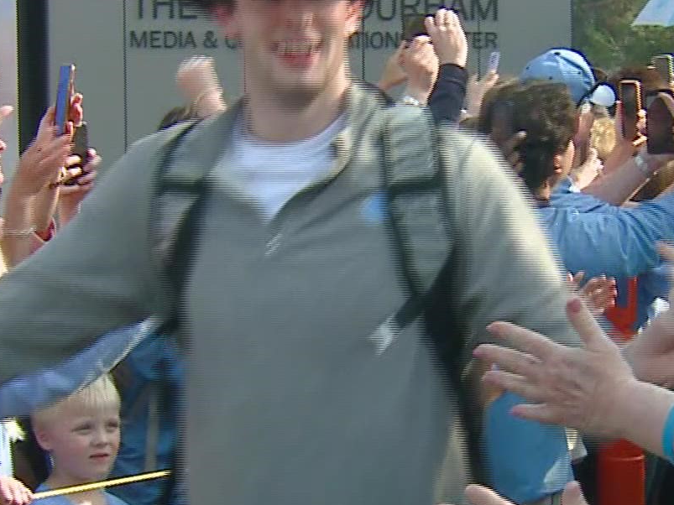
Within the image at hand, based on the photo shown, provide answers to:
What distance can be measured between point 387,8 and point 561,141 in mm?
9055

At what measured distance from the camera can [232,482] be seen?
9.65 feet

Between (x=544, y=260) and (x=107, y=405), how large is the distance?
1959 mm

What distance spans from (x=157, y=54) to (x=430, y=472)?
10559 millimetres

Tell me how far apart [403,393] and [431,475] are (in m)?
0.14

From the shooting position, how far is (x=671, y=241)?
14.1 feet

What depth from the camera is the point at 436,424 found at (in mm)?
2920

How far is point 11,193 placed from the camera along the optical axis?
15.8ft

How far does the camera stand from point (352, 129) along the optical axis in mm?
3025

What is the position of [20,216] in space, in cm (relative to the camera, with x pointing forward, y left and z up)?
(486, 85, 10)

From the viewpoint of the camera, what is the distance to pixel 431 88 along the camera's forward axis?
5200 mm

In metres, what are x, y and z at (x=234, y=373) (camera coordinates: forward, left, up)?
(2.93, 0.17, -0.20)

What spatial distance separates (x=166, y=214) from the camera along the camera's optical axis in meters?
3.04

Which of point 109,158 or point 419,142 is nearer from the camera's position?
point 419,142

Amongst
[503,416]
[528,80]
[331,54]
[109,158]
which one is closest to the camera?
[331,54]

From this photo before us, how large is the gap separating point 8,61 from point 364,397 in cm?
1070

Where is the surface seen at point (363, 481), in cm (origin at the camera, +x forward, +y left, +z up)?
(288, -4, -37)

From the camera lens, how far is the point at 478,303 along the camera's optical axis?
2.90 meters

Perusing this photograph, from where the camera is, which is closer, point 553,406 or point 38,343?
point 553,406

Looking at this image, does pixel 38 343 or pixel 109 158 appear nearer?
pixel 38 343

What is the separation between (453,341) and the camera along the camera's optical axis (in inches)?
115

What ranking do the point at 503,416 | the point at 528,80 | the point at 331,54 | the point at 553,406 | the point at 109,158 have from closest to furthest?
the point at 553,406 < the point at 331,54 < the point at 503,416 < the point at 528,80 < the point at 109,158

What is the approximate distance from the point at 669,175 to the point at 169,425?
3592 millimetres
